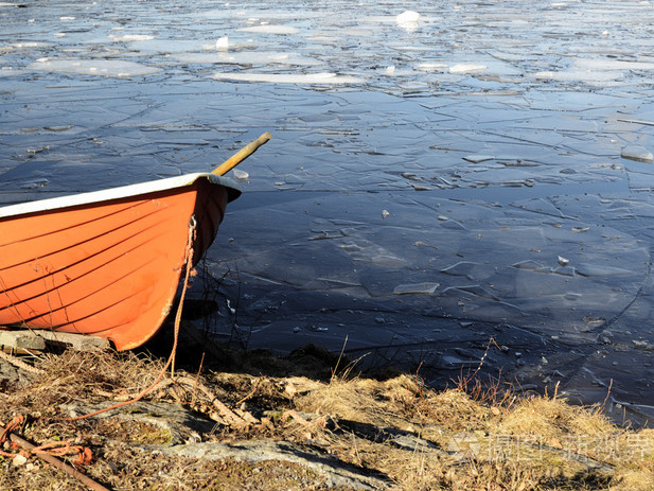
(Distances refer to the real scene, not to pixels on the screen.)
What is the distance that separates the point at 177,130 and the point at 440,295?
4.48 m

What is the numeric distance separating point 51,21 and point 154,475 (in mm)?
18600

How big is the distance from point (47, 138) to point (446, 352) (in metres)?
5.44

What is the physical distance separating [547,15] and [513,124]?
544 inches

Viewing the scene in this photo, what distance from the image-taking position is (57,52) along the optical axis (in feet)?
43.9

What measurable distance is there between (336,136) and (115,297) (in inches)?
194

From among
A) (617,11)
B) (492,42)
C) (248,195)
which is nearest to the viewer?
(248,195)

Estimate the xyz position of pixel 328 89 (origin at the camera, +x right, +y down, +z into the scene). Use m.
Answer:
(0.01, -2.25, 10.45)

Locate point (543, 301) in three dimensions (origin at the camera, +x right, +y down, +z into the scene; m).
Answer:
(1.38, 0.36, 4.65)

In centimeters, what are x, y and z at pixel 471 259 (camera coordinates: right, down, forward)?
(103, 10, 520)

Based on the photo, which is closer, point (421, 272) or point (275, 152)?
point (421, 272)

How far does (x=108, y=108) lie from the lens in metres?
9.16

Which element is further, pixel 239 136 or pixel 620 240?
pixel 239 136

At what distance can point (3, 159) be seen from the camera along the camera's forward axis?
273 inches

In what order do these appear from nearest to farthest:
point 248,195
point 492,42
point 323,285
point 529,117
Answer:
point 323,285
point 248,195
point 529,117
point 492,42

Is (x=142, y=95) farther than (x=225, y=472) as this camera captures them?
Yes

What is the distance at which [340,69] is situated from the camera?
12.0 m

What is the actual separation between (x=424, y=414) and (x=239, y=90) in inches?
302

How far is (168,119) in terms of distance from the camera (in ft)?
28.3

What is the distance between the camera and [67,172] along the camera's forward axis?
6.60 m

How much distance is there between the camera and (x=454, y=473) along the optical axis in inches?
105

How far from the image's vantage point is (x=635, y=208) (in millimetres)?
6068

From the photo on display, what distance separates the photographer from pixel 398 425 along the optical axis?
128 inches
